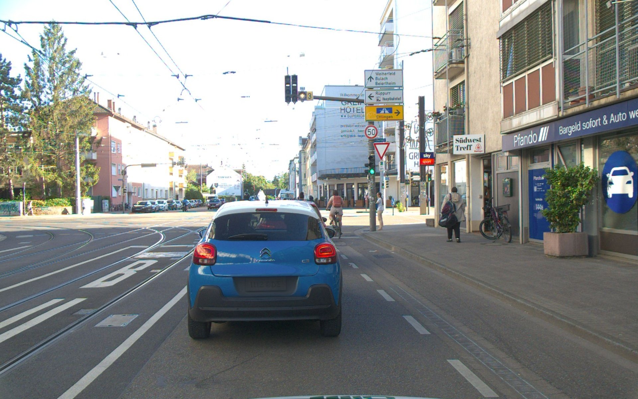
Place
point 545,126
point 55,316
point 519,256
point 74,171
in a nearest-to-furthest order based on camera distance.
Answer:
point 55,316
point 519,256
point 545,126
point 74,171

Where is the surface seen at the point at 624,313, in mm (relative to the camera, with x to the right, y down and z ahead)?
(3590, 1330, 6410)

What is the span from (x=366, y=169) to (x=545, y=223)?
60.7m

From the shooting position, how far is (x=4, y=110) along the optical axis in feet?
183

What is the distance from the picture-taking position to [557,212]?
37.8 ft

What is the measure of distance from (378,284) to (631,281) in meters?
4.02

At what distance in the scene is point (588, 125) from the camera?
10.9 meters

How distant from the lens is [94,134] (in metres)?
67.6

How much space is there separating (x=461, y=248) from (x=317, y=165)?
60.4 metres

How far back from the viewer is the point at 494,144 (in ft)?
55.3

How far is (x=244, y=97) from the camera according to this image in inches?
911

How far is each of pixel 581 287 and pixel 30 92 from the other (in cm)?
5958

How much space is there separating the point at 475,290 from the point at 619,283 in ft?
6.95

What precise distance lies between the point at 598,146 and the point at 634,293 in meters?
4.97

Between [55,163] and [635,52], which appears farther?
[55,163]

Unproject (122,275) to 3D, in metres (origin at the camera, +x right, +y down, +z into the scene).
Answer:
(-3.96, 1.49, 10.53)

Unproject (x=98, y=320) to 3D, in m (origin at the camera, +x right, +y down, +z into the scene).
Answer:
(-2.86, 1.50, 6.81)

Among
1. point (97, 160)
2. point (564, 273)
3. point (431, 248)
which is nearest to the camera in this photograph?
point (564, 273)

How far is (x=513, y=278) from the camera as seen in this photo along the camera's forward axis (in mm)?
9136

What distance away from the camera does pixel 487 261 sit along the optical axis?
11.4 metres

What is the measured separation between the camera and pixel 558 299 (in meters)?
7.35

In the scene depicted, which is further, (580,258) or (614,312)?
(580,258)

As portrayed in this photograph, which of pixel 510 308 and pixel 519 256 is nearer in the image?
pixel 510 308
